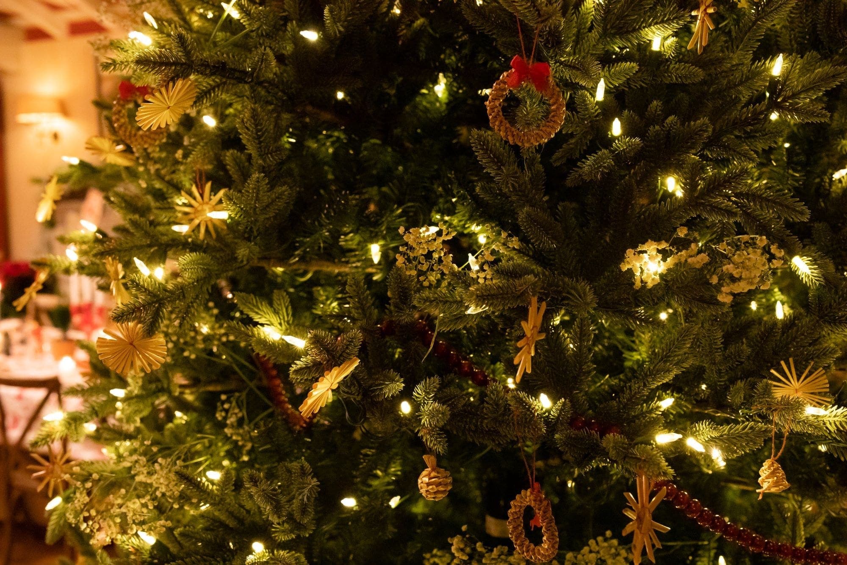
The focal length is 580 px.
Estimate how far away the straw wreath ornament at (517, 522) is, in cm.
72.8
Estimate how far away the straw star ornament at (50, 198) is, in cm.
120.5
